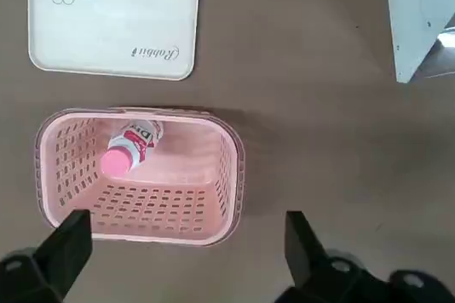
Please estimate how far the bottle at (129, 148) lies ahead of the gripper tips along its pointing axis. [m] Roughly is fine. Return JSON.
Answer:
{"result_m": 0.29}
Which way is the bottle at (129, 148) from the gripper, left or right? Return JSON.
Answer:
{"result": "left"}
